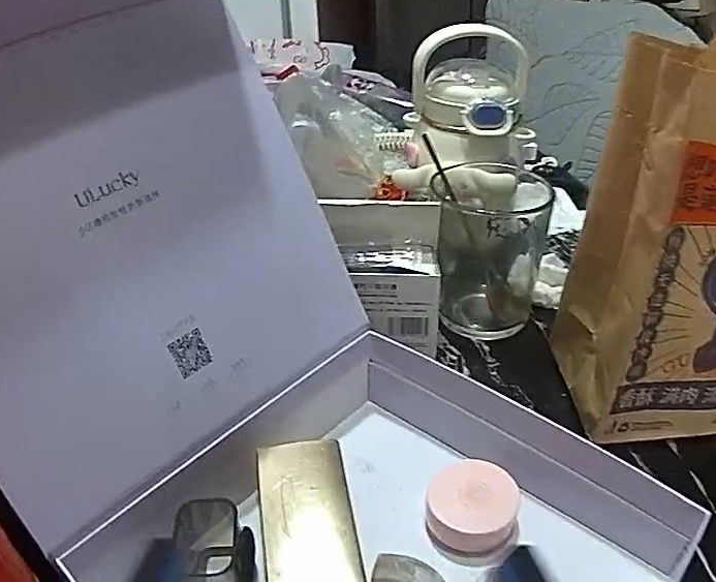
[request] what's the real distance the lavender gift box at pixel (639, 507) to the pink round compact at pixel (470, 503)
Report lengths in centimeters. No need to be exact. Digits only.
[reply] 9
[request] what depth is the lavender gift box at pixel (639, 507) at
Report lengths in centimeters. No need to be exact. Digits only.
[reply] 29
[request] Camera distance of the gold bar-shaped box at pixel (310, 543)? Report lengths in centimeters. No need to be exact. Digits only.
[reply] 27
[request] Which is nearer to the camera, would you say: the spot at (417, 429) or the spot at (148, 133)?
[reply] spot at (148, 133)
[request] Depth to the pink round compact at pixel (470, 503), please. Report lengths in centimeters. No need to be exact. Digits only.
[reply] 31
